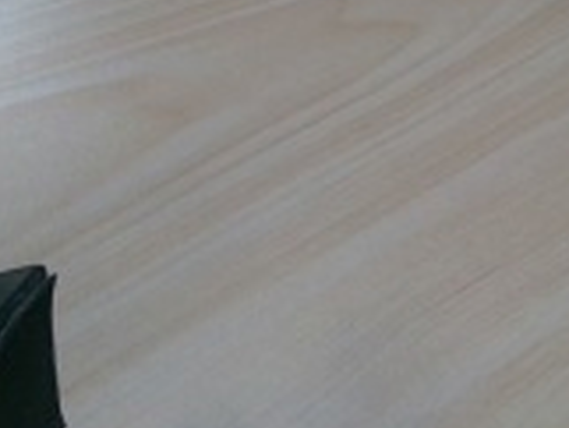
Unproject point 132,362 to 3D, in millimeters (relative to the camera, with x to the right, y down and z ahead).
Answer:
(-29, 28, 142)

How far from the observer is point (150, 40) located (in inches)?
8.13

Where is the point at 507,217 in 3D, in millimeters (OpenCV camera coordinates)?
(53, 1, 185)

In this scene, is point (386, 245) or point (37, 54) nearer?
point (386, 245)

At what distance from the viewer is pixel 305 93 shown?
0.20m

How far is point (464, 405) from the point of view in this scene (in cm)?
14.9

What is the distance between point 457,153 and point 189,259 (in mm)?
78

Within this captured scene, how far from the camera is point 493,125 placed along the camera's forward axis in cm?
20.8

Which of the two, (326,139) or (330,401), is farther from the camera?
(326,139)

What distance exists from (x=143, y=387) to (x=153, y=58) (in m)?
0.10

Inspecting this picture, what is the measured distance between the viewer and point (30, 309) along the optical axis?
83 millimetres

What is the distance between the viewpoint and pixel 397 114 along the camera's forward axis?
0.20m

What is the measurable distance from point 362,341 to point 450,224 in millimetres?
42

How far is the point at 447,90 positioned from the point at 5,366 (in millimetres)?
165

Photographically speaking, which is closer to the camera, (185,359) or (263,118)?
(185,359)

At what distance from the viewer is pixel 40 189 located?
16.6 cm

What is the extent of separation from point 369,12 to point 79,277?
0.13 metres

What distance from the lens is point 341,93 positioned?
0.20 meters

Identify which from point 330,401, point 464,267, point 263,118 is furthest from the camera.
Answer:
point 263,118

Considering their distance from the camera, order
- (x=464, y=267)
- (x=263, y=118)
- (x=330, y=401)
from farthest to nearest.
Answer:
(x=263, y=118)
(x=464, y=267)
(x=330, y=401)

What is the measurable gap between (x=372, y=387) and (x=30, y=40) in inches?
4.89

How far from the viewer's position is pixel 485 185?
192 mm

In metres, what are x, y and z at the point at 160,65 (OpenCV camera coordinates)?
(-0.032, -0.038, 0.201)
